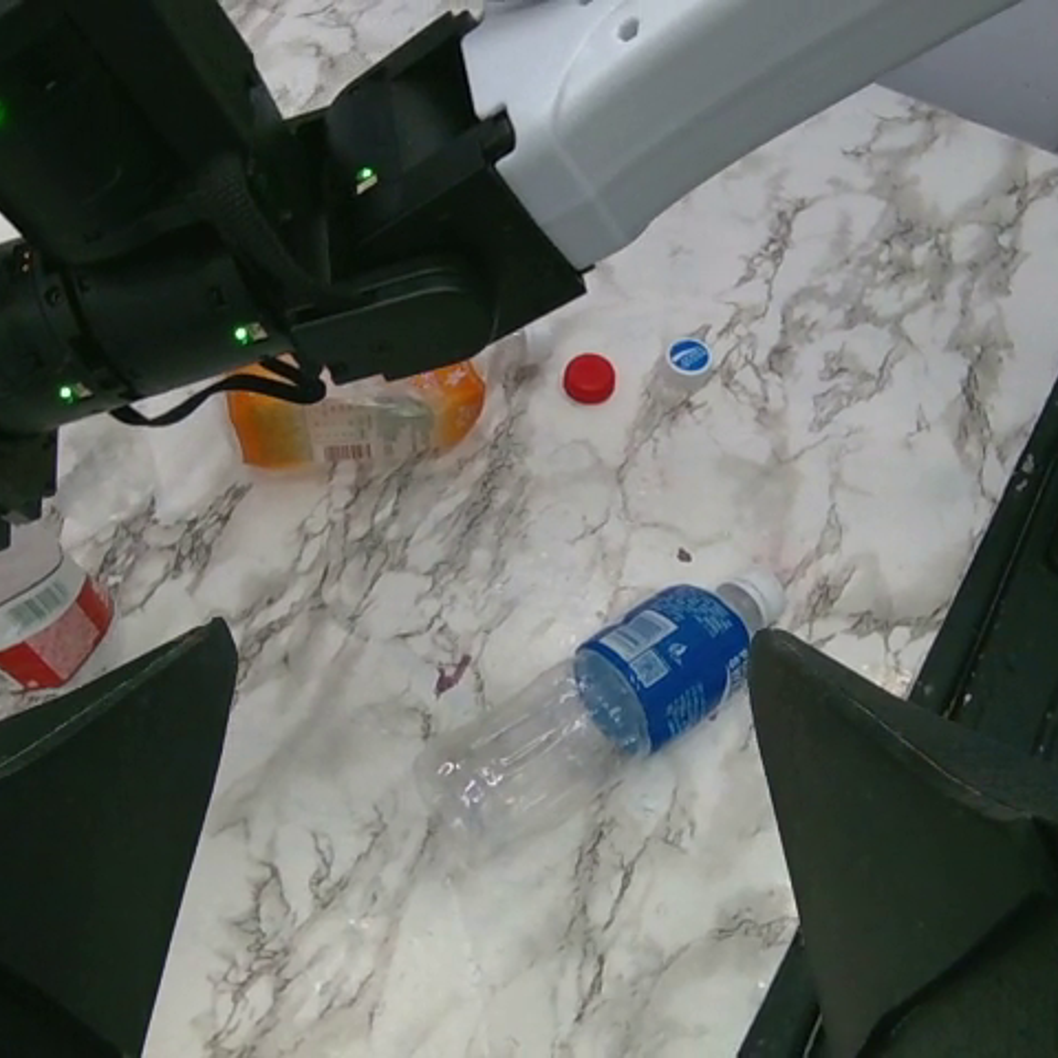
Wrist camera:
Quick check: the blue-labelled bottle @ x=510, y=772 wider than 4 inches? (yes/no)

no

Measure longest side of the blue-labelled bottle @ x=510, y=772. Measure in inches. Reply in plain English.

close to 8.3 inches

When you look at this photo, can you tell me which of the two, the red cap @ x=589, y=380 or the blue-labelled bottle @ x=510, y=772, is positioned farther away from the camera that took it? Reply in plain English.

the red cap

